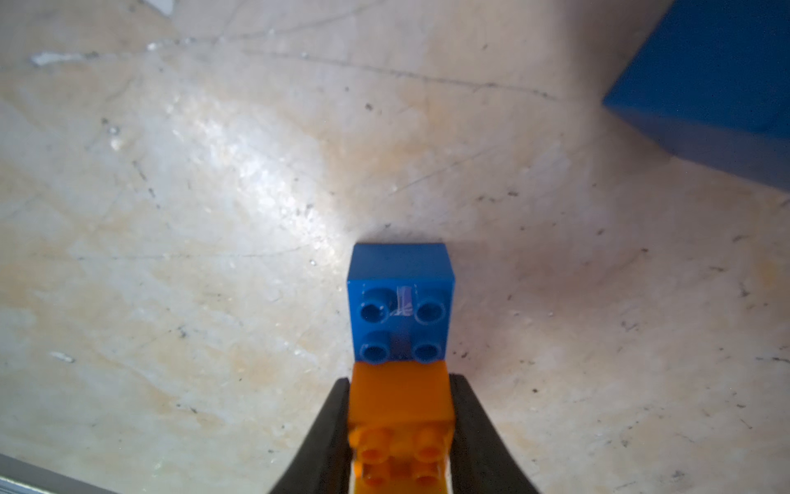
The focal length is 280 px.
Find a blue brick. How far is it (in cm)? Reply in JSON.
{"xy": [401, 278], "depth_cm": 8.0}
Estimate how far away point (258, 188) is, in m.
0.086
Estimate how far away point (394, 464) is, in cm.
8.6
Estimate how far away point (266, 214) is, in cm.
9.0
